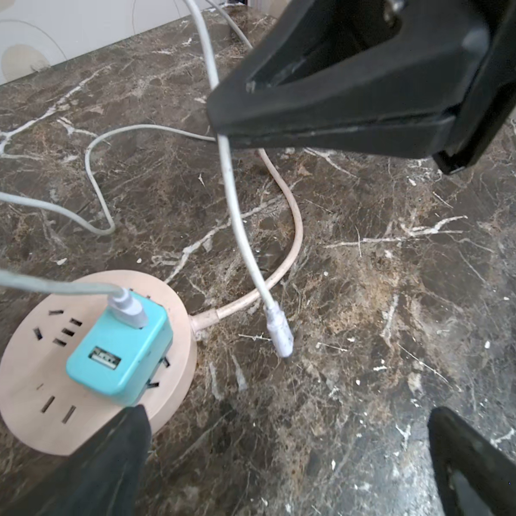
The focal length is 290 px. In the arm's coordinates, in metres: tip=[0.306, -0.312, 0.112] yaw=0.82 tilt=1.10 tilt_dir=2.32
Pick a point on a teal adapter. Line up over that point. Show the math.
Teal adapter: at (118, 355)
Where the gripper would land: (265, 449)
Offset right in the picture ~ -0.068 m
Offset up in the picture ~ 0.026 m
Picture right, in the arm's axes = (cos(yaw), sin(yaw)) = (cos(0.82), sin(0.82)) = (0.682, 0.731)
Picture up, in the arm's axes = (-sin(yaw), cos(yaw)) = (-0.731, 0.682)
Move = offset right * picture right + offset up * picture up = -0.068 * (0.682, 0.731) + 0.026 * (-0.731, 0.682) = (-0.065, -0.032) m
Target = tip + move = (0.306, -0.312) + (-0.065, -0.032) = (0.241, -0.344) m
Length of the move = sqrt((-0.065)**2 + (-0.032)**2) = 0.072 m
Lined up before the move (within 0.02 m)? 0.072 >= 0.02, so no
